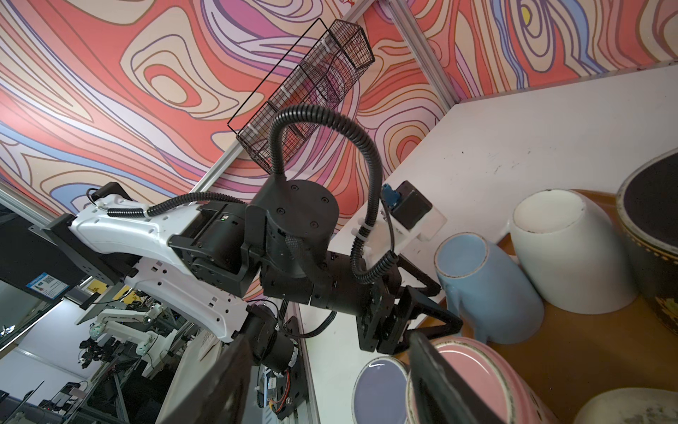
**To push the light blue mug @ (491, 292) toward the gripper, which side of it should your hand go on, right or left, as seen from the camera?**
Right

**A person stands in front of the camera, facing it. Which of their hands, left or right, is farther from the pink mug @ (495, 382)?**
Right

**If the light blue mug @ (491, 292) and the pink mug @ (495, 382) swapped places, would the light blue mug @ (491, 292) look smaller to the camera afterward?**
No

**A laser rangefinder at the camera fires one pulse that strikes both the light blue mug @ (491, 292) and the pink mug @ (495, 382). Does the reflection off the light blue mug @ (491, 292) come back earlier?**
No

